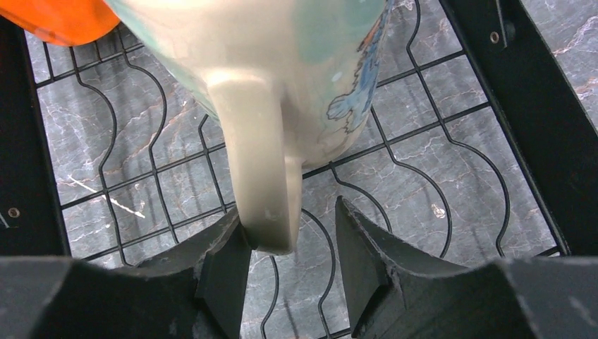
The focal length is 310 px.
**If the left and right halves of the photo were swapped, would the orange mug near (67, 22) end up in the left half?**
no

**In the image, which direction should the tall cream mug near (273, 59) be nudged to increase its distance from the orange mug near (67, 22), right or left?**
right

